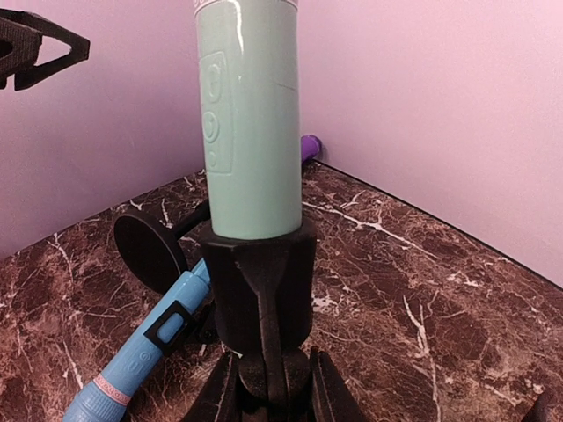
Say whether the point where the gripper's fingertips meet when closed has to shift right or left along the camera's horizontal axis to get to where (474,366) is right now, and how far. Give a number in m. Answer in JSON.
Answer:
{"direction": "right", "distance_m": 0.200}

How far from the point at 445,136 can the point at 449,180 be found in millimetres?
70

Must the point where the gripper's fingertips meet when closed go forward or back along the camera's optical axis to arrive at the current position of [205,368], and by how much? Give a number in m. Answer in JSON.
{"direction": "forward", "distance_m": 0.165}

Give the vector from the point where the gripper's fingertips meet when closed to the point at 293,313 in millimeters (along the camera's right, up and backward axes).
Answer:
(6, 19, 0)

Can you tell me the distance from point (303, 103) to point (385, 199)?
10.93 inches

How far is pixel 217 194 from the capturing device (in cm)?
9.5

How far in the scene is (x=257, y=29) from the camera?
77 millimetres

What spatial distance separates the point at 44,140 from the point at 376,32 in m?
0.592

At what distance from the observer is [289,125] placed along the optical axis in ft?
0.297

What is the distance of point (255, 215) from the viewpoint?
0.093m

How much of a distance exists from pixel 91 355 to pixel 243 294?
286 mm

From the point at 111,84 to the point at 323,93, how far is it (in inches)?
15.88

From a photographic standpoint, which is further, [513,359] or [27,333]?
[27,333]

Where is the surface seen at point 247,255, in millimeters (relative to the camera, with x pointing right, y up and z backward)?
(-8, -13, -92)

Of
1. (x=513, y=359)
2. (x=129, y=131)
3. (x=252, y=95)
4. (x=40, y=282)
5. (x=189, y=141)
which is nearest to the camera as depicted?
(x=252, y=95)

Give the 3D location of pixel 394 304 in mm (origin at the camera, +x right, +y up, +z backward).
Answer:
(135, -103, -306)

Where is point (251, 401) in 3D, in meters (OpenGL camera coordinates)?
(-0.006, -0.053, -0.073)

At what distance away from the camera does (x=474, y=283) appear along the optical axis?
31.3cm

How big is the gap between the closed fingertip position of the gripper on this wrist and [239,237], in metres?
0.045

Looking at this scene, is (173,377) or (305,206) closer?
(173,377)

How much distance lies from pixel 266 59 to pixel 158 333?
237 millimetres

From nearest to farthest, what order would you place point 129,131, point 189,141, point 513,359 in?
point 513,359, point 129,131, point 189,141

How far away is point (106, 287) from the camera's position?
347mm

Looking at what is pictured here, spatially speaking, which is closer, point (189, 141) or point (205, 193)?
point (205, 193)

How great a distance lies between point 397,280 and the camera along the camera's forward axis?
334 millimetres

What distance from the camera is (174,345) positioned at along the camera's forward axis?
0.246 m

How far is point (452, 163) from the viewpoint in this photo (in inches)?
15.70
